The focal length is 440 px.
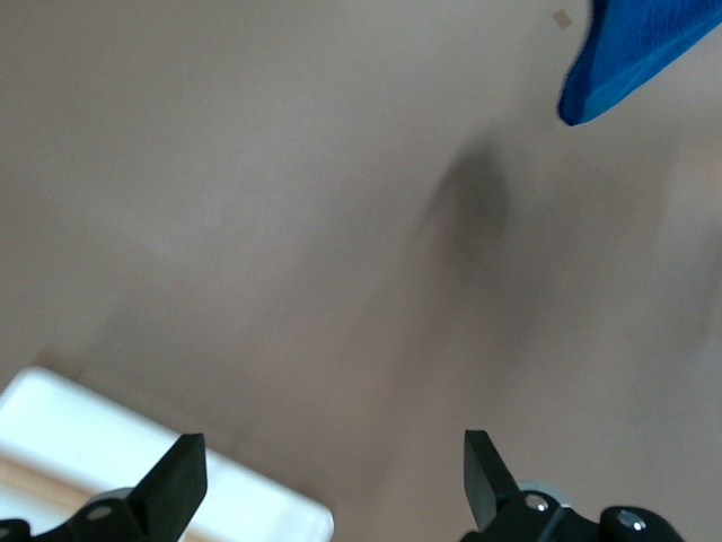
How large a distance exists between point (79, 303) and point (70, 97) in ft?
0.520

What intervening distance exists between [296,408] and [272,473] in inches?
1.98

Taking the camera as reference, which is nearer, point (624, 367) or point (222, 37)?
point (222, 37)

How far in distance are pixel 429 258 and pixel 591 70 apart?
0.685ft

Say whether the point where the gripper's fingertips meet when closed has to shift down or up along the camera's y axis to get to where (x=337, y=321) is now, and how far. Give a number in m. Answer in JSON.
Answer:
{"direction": "up", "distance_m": 0.023}

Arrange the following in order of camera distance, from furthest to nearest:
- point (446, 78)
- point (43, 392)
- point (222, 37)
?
point (446, 78) → point (222, 37) → point (43, 392)

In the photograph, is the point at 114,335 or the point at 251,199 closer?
the point at 114,335

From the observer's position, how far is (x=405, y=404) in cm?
38.5

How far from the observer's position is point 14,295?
29.0 centimetres

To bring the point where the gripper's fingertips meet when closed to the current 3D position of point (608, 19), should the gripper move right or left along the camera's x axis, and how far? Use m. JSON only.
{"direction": "right", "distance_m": 0.153}

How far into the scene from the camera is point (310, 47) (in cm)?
42.4

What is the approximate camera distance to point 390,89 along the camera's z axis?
1.484ft

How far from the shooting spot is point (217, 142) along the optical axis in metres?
0.367

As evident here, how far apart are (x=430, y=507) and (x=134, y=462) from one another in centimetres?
23.8

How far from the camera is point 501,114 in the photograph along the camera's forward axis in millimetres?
509

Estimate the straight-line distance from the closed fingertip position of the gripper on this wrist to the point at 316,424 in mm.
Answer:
197

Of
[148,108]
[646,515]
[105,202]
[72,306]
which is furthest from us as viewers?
[148,108]

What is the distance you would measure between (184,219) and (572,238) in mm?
422

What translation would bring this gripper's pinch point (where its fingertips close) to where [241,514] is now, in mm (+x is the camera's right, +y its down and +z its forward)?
(-76, 107, 143)

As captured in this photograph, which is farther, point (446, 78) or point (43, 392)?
point (446, 78)

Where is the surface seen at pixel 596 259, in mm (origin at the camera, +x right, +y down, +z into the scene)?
(278, -20, 521)

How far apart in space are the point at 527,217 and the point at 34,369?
0.468 metres

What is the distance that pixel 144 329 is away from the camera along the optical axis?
0.316m

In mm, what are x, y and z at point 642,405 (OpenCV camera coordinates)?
(321, 150, 500)

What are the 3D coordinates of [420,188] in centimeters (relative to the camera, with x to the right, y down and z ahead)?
(5.6, -8.8, 44.0)

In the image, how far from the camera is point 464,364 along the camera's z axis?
0.418 m

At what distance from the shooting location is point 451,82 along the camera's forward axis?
1.600ft
